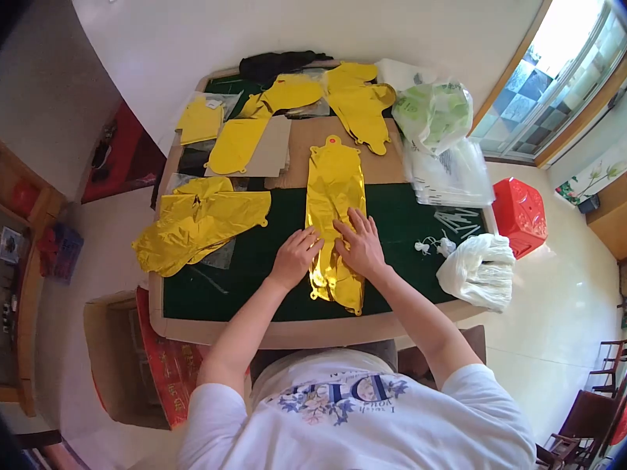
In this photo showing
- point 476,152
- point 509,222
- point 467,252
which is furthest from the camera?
point 509,222

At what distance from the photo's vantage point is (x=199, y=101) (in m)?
0.67

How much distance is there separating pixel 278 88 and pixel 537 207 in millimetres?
1333

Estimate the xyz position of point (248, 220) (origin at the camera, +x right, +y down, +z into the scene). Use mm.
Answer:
(-147, -33, 535)

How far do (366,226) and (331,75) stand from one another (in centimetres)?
58.0

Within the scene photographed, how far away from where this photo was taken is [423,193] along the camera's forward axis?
561mm

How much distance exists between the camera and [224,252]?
51.5 centimetres

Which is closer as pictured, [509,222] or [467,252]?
[467,252]

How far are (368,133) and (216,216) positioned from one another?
0.47 metres

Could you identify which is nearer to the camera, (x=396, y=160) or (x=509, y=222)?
(x=396, y=160)

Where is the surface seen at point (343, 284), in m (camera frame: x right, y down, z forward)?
(0.063, 0.105, 0.499)

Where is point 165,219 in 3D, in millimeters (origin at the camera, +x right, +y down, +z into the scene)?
(-367, -36, 513)

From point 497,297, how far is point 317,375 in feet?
1.54

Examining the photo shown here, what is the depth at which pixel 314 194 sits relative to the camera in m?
0.56

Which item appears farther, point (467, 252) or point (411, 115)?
point (411, 115)

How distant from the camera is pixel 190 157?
3.787 ft

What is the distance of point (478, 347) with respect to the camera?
746 millimetres

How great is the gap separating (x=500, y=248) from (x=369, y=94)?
612mm

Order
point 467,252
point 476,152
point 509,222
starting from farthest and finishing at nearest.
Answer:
1. point 509,222
2. point 476,152
3. point 467,252

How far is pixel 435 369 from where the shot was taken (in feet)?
1.00

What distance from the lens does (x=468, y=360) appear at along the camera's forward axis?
276 mm

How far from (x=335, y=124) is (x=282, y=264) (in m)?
0.44

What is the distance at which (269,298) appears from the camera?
43.9 cm
